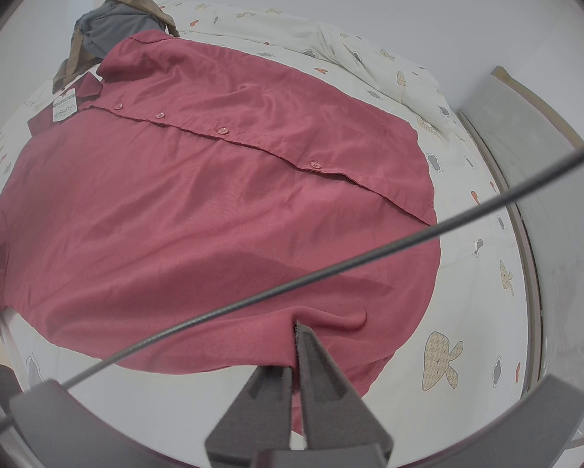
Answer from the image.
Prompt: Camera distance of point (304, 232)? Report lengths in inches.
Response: 5.5 inches

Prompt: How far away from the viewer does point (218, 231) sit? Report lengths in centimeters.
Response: 12.6 centimeters

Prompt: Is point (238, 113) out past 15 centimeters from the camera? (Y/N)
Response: Y

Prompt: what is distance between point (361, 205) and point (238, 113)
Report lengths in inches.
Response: 7.2 inches

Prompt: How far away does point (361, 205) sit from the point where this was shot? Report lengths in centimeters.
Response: 16.8 centimeters

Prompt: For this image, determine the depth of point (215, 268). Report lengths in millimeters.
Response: 109 millimeters

